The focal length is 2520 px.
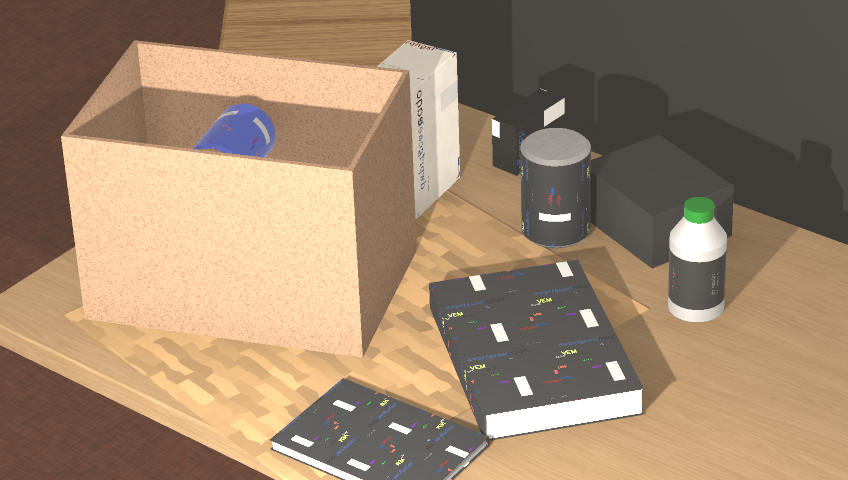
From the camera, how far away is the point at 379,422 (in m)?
2.423

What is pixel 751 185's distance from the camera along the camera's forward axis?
2.885 meters

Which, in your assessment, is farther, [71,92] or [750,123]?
[71,92]

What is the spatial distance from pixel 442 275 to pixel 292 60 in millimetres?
276

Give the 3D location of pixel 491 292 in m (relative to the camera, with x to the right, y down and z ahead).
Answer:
(0.069, 0.053, 2.566)

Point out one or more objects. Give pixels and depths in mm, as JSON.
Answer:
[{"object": "book", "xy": [534, 350], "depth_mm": 2480}, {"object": "bottle", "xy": [697, 263], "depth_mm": 2530}]

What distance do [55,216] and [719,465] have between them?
2.098 metres

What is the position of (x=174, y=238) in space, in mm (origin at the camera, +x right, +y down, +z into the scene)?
(-249, -2, 2516)

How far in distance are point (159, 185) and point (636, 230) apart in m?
0.514

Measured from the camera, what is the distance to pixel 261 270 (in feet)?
8.229

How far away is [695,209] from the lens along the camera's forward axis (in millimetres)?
2519

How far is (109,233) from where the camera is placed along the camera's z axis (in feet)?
8.319

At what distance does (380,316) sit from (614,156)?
0.331m

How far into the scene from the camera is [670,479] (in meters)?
2.359

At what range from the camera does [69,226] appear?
422.5 cm

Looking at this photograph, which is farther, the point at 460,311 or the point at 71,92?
the point at 71,92

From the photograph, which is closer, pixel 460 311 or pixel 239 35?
pixel 460 311

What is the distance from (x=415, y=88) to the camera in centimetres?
266.3
